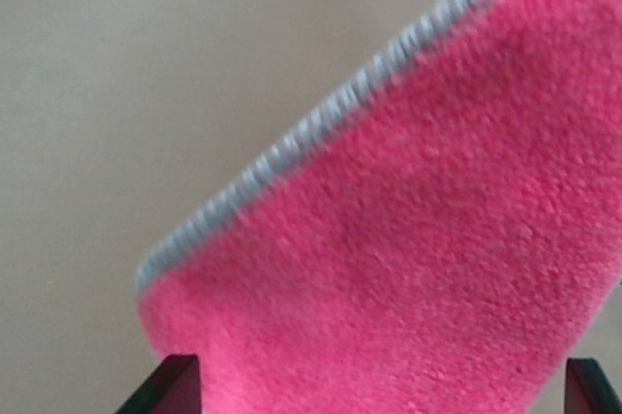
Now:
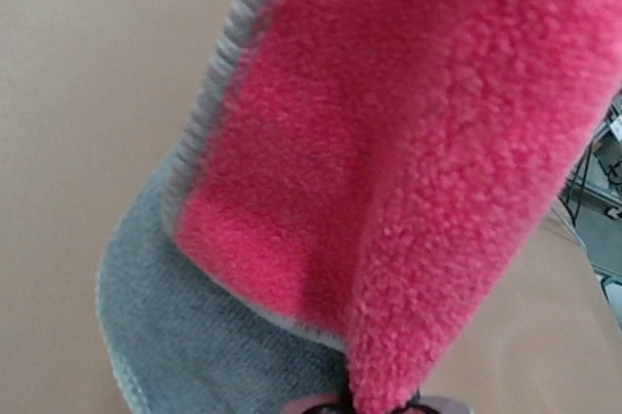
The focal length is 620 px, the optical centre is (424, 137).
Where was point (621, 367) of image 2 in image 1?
out of view
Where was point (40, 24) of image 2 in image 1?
[120, 36]
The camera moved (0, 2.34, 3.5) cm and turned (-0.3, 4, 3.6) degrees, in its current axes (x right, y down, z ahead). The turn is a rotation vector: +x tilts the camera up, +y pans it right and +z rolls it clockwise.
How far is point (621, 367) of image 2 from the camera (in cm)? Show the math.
In image 1: out of view, so can't triangulate
Estimated depth ≈ 86.9 cm
